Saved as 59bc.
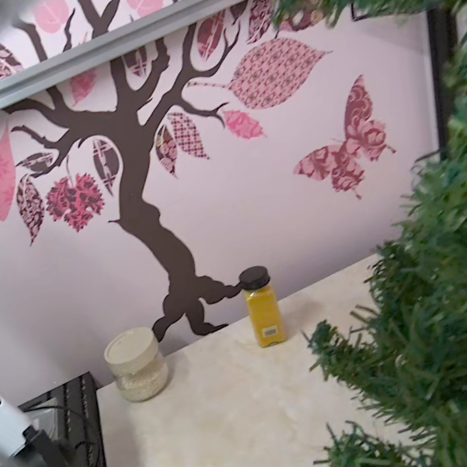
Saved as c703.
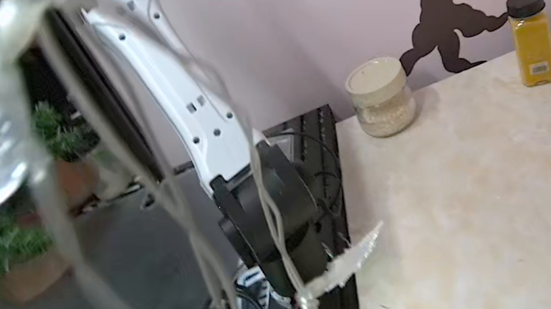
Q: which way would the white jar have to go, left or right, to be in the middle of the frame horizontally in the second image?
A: Left
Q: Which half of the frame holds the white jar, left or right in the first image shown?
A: Left
